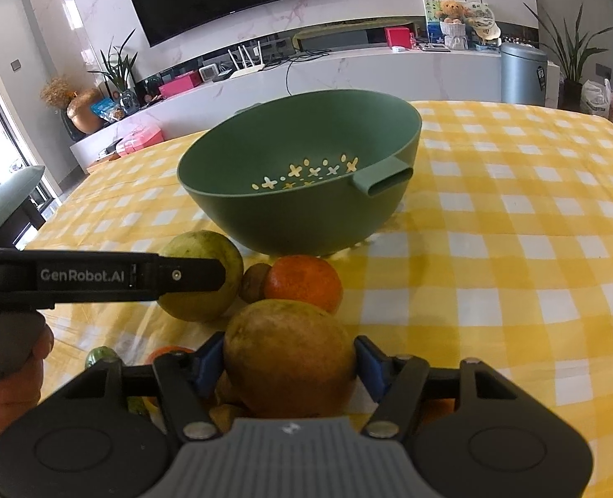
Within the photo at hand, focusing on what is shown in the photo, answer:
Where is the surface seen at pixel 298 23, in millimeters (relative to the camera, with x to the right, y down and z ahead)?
(-29, -1328, 1471)

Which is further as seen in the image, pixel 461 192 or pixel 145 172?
pixel 145 172

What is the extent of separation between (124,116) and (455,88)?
212.8cm

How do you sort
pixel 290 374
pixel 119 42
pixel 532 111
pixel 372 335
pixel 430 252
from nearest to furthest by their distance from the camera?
pixel 290 374 → pixel 372 335 → pixel 430 252 → pixel 532 111 → pixel 119 42

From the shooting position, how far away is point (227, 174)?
29.5 cm

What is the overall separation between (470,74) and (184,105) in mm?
1655

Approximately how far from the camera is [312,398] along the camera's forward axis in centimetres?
10.4

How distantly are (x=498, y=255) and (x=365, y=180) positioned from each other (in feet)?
0.417

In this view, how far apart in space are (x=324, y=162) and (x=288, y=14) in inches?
66.47

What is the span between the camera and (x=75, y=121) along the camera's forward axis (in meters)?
1.759

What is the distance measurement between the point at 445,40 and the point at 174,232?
5.799 feet

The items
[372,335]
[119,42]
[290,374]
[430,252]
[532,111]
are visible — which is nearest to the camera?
[290,374]

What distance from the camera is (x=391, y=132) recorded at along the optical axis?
0.846 feet

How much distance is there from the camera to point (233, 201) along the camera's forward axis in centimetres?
17.5

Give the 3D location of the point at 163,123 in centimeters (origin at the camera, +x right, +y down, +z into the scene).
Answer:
(-93.4, -84.4, 178.9)

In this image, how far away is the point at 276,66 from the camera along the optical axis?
150.0 centimetres

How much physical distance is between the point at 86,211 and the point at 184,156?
0.338 m

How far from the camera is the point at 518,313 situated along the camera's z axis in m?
0.165

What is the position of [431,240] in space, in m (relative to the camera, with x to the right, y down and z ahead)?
(0.096, -0.007, 0.228)

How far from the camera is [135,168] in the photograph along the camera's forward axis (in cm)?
51.3

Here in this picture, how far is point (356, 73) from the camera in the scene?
142.8cm

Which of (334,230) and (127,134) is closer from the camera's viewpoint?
(334,230)

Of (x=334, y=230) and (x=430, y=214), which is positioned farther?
(x=430, y=214)
